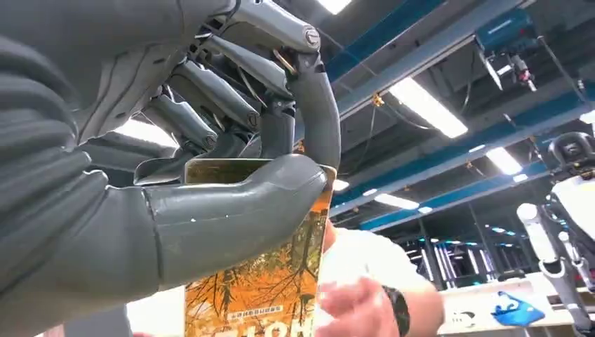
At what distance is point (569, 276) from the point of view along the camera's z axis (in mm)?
1315

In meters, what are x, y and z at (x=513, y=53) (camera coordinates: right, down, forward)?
(1.086, -0.620, 1.551)

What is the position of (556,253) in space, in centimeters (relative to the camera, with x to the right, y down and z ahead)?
(114.3, 36.3, 135.5)

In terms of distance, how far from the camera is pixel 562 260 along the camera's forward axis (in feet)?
4.377

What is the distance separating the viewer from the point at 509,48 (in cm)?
154.7

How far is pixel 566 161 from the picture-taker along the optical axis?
1.431 metres

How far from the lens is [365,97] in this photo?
7.499 feet

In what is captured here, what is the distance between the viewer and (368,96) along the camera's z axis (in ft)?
7.440

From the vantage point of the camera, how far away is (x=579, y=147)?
4.634ft

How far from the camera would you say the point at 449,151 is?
3.457 m

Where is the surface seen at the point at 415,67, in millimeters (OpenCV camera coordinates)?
(760, -723, 2062)

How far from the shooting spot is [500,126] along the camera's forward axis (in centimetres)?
317.5
